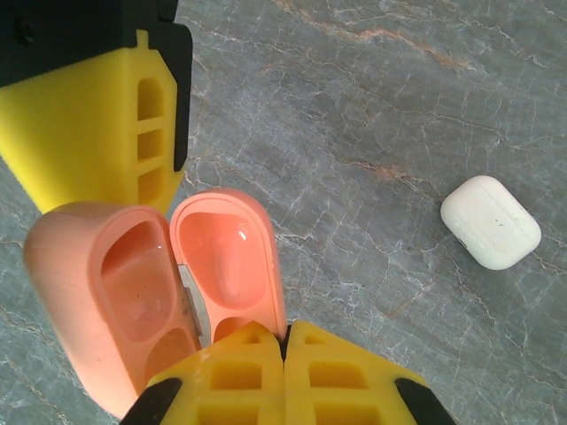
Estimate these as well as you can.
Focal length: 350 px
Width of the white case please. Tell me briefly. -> 0.059 metres
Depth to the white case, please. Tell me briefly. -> The camera is 0.221 metres from the white case.
